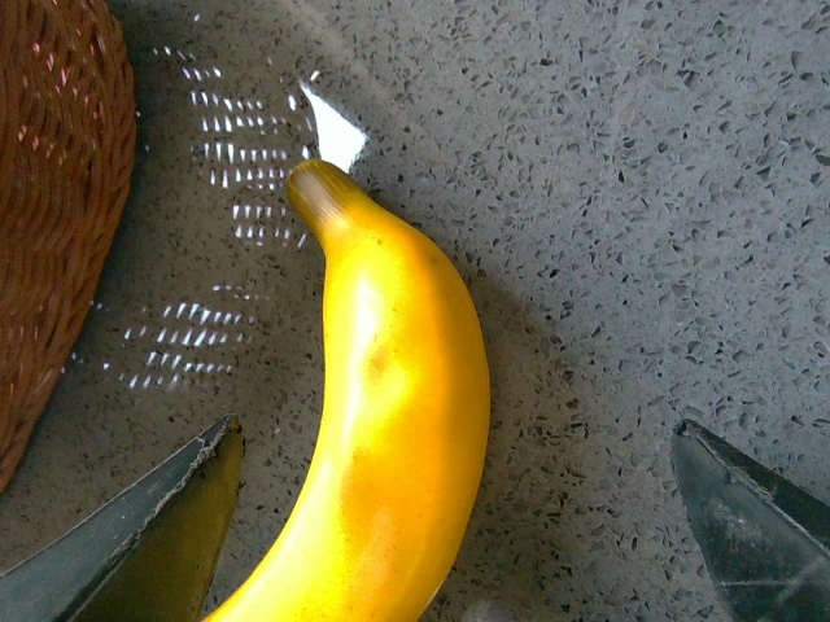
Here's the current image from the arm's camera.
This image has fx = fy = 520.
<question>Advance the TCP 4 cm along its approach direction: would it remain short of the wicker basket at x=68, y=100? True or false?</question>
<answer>True</answer>
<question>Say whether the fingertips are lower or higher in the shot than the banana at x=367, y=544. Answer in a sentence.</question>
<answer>The fingertips are higher in the shot.</answer>
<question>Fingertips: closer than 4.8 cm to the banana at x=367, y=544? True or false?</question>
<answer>True</answer>
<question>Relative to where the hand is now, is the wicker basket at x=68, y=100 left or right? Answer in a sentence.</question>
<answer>For alignment with the wicker basket at x=68, y=100, the direction of travel is left.</answer>
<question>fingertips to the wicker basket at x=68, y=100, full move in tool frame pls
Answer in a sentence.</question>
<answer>You'd move 11.1 cm to the left, 5.0 cm up and 8.6 cm forward.</answer>
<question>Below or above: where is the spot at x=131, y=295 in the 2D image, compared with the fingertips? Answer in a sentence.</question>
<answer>The spot at x=131, y=295 appears above the fingertips in the 2D image.</answer>
